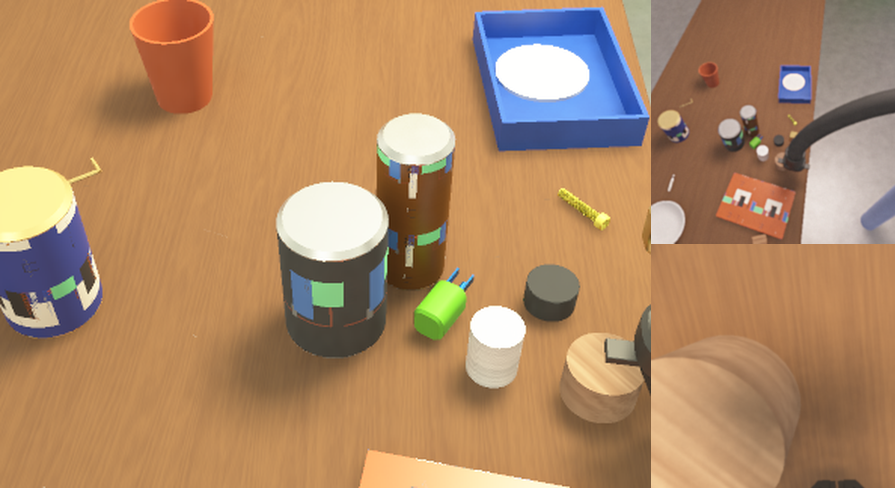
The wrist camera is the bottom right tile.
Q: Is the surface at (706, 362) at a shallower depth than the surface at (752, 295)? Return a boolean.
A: true
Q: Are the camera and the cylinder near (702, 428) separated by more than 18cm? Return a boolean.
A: false
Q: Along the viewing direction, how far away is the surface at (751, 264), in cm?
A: 9.7cm
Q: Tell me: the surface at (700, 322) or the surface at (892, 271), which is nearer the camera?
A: the surface at (892, 271)
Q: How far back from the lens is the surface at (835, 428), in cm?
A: 10.7cm
